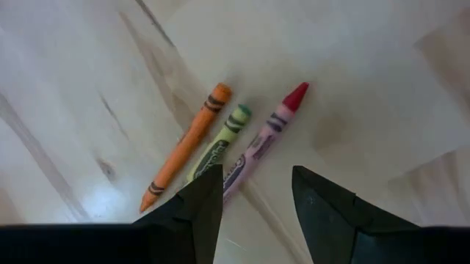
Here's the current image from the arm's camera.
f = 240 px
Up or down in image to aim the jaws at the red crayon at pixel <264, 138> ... up
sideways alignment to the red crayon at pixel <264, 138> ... 0.3 cm to the right
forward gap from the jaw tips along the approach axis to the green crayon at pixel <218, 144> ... 1.4 cm
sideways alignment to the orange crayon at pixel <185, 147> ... 3.7 cm to the left
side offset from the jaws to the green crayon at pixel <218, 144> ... 2.0 cm to the left
